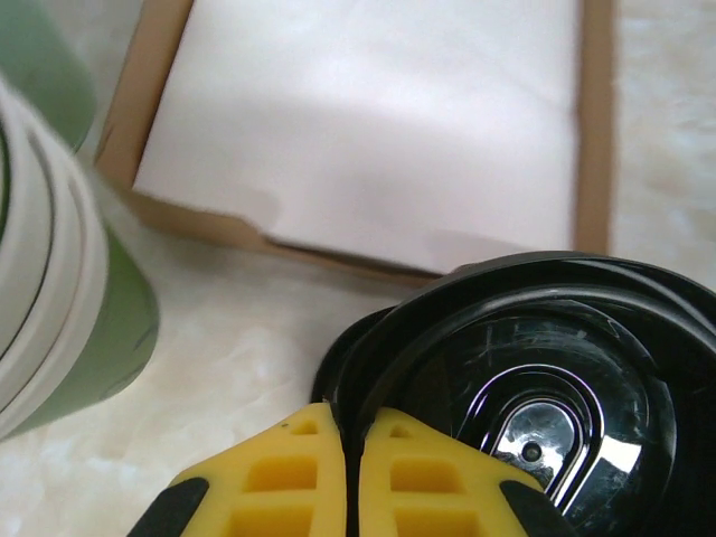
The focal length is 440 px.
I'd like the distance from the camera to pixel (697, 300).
roughly 8.9 cm

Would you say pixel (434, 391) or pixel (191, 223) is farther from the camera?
pixel (191, 223)

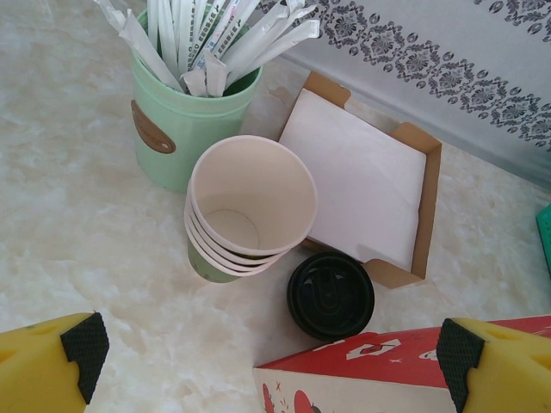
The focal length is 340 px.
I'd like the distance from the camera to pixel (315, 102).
roughly 45.4 cm

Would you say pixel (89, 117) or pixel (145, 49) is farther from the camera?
pixel (89, 117)

